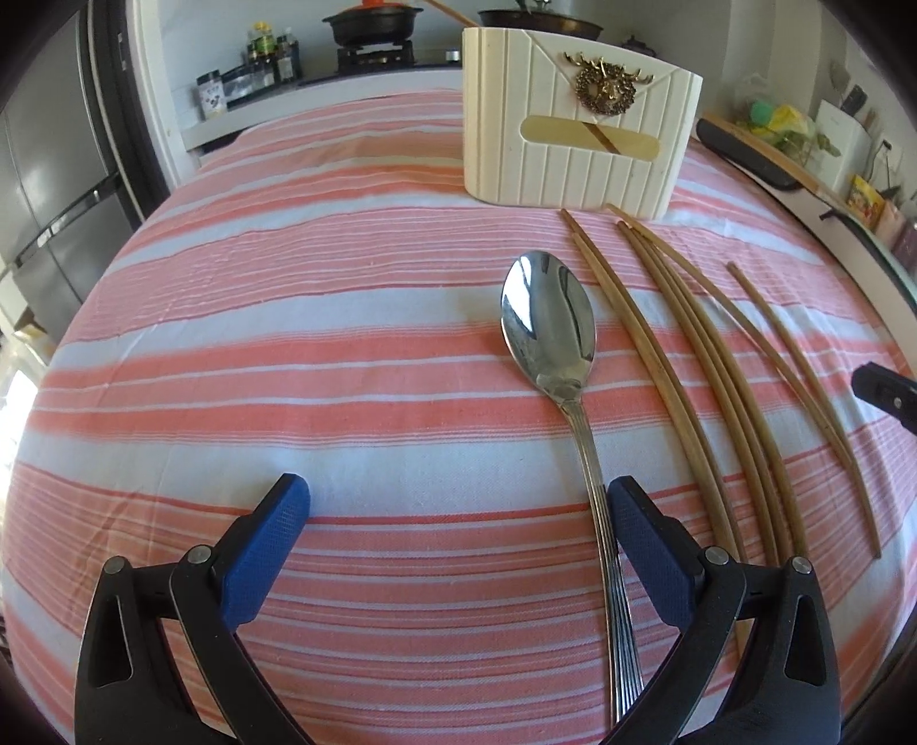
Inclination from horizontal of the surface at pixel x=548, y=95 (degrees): 90°
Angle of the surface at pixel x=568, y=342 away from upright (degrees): 68°
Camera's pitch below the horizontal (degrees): 54°
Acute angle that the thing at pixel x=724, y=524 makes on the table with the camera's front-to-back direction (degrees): 12°
